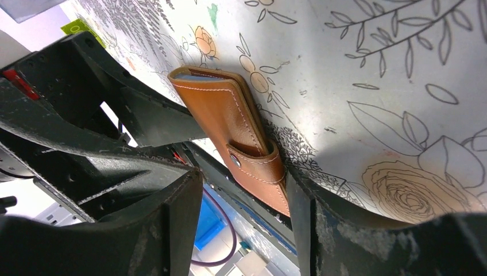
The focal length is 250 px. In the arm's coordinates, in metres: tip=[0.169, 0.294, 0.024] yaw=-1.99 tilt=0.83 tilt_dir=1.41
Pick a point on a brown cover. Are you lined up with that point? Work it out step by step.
Brown cover: at (219, 100)
Spot straight below the gripper: (249, 166)
Offset right in the image ≈ -0.026 m
Offset up in the image ≈ 0.037 m
Image right, in the arm's axes = (cos(yaw), sin(yaw)) = (cos(-1.99), sin(-1.99)) = (-0.407, -0.913)
Image up, in the arm's axes = (-sin(yaw), cos(yaw)) = (0.913, -0.407)
Move = offset right · image right + offset up · image up = -0.026 · (-0.407, -0.913) + 0.037 · (0.913, -0.407) = (0.044, 0.009) m
New position = tip + move = (0.169, 0.294) + (0.044, 0.009) = (0.213, 0.303) m
Length of the move = √(0.044² + 0.009²) = 0.045 m
Lined up (within 0.02 m)? 0.045 ≥ 0.02, so no
